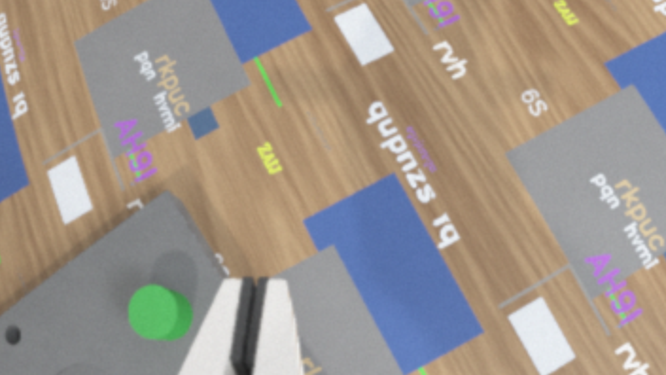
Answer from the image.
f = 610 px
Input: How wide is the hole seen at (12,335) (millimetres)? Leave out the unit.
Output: 10
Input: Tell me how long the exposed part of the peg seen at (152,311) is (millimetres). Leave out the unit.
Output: 19
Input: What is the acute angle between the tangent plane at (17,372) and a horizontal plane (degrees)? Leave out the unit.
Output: 0
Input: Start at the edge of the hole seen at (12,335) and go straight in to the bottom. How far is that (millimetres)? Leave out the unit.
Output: 11
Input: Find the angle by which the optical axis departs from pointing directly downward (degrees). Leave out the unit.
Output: 17
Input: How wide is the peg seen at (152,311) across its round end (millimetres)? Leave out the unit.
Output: 22
